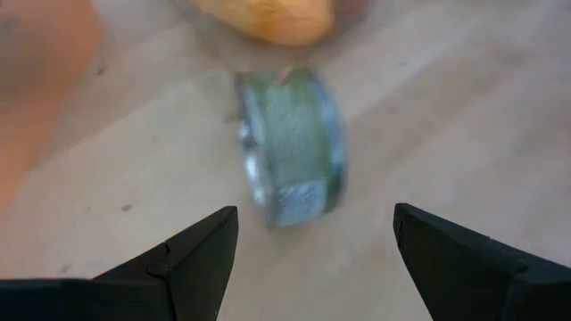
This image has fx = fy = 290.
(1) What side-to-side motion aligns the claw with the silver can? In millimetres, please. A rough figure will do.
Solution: left 8 mm
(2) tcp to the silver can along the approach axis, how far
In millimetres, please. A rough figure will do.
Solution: 30 mm
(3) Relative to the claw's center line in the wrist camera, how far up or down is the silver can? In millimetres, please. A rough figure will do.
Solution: up 21 mm
